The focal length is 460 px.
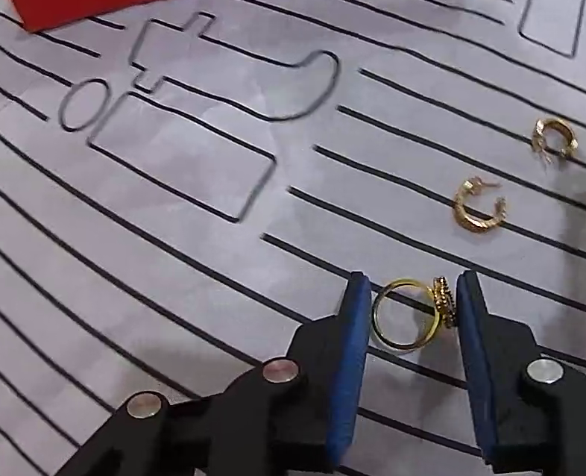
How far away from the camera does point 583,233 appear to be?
13.6 cm

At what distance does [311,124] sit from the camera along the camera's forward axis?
16.2cm

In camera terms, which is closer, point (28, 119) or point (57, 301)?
point (57, 301)

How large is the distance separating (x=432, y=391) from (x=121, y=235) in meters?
0.11

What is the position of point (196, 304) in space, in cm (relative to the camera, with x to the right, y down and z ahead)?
(-3.1, 2.1, 14.4)

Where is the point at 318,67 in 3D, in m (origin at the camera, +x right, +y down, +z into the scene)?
(0.009, -0.066, 0.171)

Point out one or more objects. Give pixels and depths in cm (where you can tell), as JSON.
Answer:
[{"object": "striped sheet", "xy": [113, 248], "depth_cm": 15.3}, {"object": "gold ring", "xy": [411, 315]}]

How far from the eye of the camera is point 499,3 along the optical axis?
0.579ft

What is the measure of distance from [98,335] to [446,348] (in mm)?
112

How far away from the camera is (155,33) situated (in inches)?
7.40

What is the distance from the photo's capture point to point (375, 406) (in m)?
0.13

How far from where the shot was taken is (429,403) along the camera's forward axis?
0.12m

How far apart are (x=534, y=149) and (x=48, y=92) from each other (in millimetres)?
209

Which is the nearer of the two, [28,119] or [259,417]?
[259,417]

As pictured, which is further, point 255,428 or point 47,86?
point 47,86

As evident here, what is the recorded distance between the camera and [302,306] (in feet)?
0.46

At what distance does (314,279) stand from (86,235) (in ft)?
0.28

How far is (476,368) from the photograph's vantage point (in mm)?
85
